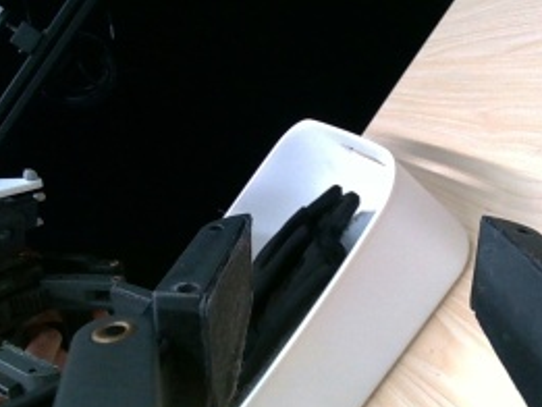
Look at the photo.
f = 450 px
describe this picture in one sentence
a dark gripper's open jaws are around a white, rounded bin with something black inside, near the edge of a light wood-grain surface with a dark area beyond it.
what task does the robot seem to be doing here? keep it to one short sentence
it seems to be reaching toward a container to put something in, take something out or grab it.
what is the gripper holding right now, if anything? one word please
nothing
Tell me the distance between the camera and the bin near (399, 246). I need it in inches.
The depth of the bin near (399, 246) is 10.2 inches.
